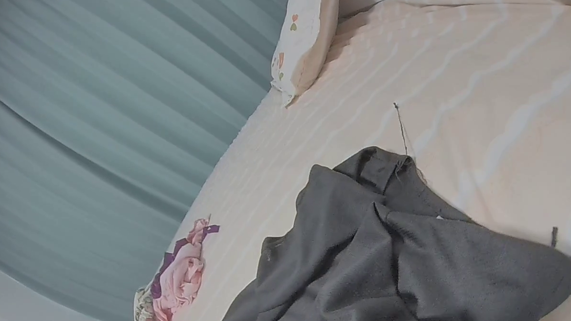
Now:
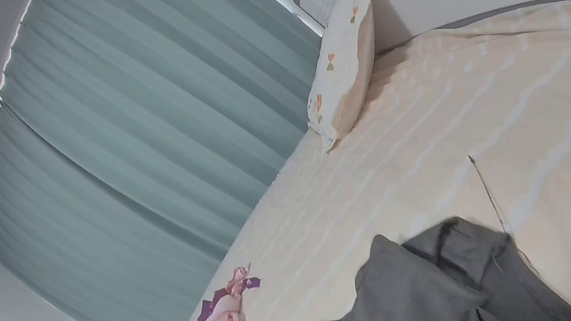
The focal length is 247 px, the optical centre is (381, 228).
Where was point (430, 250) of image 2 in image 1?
[352, 171]
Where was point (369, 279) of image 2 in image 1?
[305, 198]
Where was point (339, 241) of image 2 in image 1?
[289, 179]
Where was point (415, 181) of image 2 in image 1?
[353, 126]
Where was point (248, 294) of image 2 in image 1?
[208, 239]
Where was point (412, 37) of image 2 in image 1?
[374, 3]
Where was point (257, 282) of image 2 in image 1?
[216, 228]
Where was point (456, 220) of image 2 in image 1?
[374, 149]
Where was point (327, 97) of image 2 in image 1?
[289, 55]
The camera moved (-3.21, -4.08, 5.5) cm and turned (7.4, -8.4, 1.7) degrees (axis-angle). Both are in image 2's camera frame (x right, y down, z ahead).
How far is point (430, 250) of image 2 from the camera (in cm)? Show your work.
In image 1: (352, 171)
Lens distortion: small
Without the rotation = (352, 171) rotated by (-7.4, 8.4, -1.7) degrees = (387, 204)
Disparity in y = 204 - 250 = -46 px
Pixels from centre = 204 - 228 = -24 px
Depth = (focal length · move down - pixels from centre · move ahead) / disparity = (247 · (-4.08) - (-24) · 5.5) / (-46) = (-1007.76 - (-132)) / (-46) = -875.76 / (-46) = 19.0 cm
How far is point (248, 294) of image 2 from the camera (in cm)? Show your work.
In image 1: (208, 239)
Lens distortion: too large to triangulate
Depth ≈ 55.3 cm
